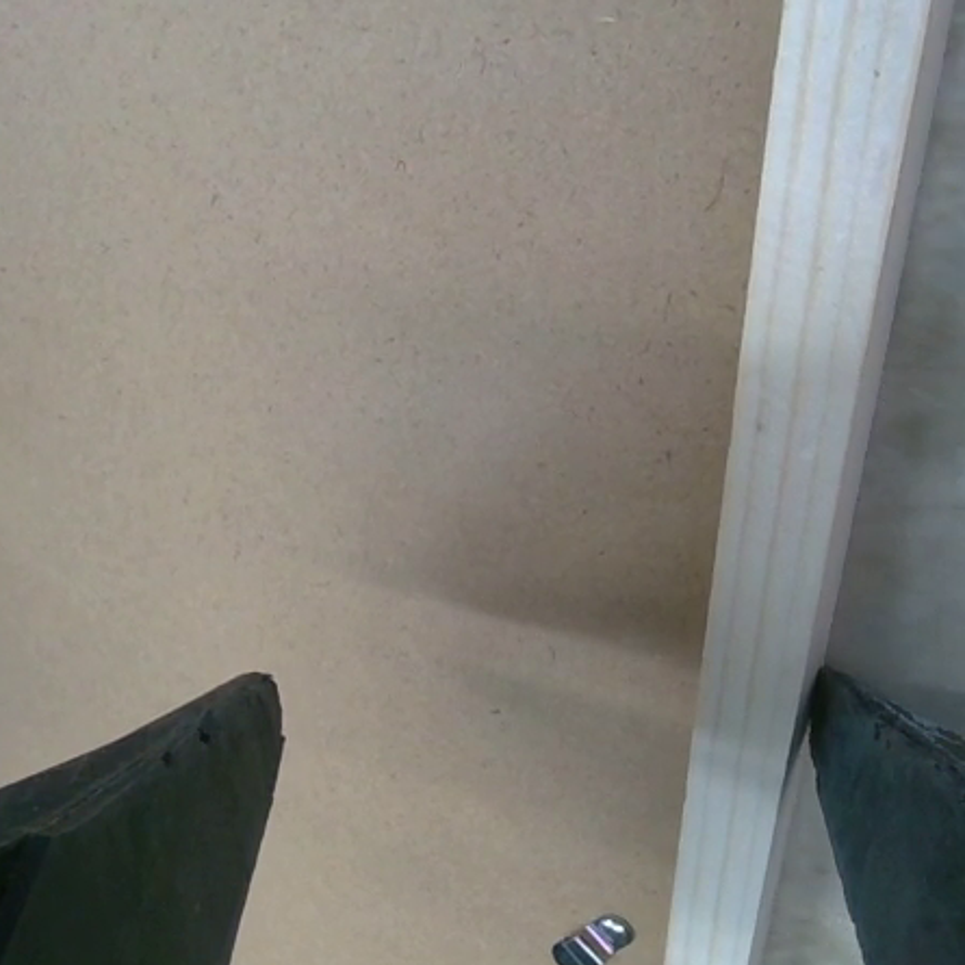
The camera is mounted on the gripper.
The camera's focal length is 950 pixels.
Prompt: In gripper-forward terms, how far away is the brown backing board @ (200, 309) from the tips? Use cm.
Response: 6

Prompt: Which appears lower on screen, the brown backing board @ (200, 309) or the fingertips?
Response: the fingertips

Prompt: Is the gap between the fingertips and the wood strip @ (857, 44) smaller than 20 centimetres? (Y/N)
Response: Y

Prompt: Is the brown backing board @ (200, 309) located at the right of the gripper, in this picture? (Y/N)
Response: N

